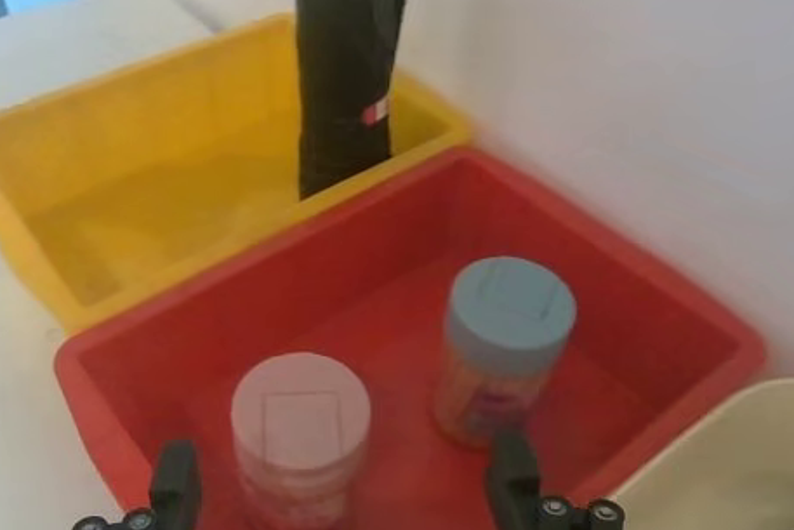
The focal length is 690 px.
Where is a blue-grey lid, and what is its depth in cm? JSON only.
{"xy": [509, 311], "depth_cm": 26.6}
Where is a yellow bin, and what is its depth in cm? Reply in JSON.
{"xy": [120, 181], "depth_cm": 44.5}
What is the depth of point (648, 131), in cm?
30.8
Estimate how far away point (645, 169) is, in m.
0.317
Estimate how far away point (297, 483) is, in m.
0.232
